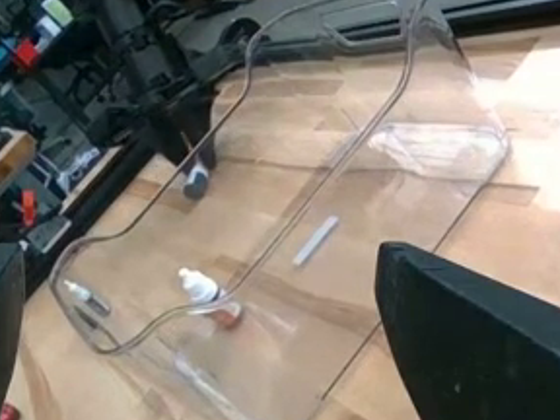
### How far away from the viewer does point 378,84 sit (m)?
0.530 meters

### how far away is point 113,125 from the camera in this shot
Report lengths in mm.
626 millimeters

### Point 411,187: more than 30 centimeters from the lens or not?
Yep

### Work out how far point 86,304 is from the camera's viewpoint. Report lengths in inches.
23.9 inches

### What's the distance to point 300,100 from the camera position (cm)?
60.8 centimeters

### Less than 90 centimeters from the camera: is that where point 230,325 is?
Yep

